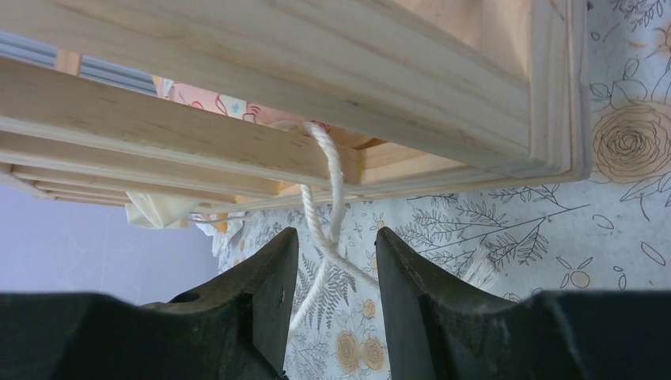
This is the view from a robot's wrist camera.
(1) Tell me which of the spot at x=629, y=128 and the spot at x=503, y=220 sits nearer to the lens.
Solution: the spot at x=629, y=128
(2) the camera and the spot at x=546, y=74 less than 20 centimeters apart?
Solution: yep
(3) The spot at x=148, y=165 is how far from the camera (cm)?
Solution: 18.7 centimeters
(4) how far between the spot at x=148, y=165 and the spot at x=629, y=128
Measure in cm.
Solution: 25.7 centimeters
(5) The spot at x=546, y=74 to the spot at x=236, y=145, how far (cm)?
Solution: 10.6 centimeters
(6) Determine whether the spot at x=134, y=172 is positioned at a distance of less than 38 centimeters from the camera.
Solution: yep
